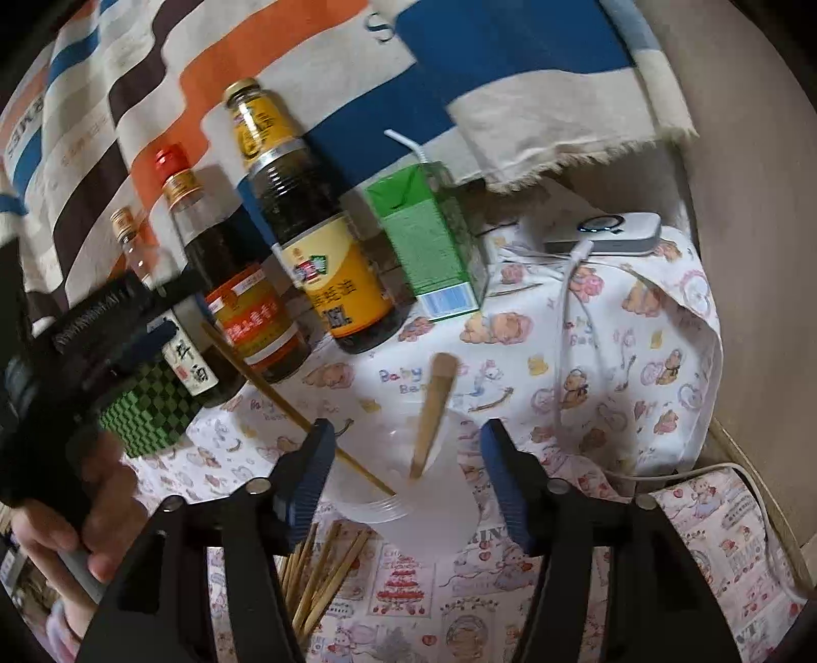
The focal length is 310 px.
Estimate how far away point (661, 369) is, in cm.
21.2
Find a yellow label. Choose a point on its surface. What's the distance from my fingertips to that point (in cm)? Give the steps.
Where the fingertips would meet: at (411, 430), depth ≈ 12.9 cm
Yellow label: at (330, 265), depth ≈ 20.7 cm
Forward = object depth - fingertip depth = 20.7 - 12.9 = 7.8 cm
Right of the fingertips ≈ -5.5 cm
Down from the fingertips ≈ -9.0 cm
Straight-line distance = √(forward² + right² + down²) = √(7.8² + (-5.5)² + (-9.0)²) = 13.1 cm
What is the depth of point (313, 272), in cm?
20.9
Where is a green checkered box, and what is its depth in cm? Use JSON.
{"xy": [154, 413], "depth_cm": 25.4}
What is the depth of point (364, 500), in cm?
17.3
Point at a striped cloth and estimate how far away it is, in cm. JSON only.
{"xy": [509, 91], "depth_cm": 10.6}
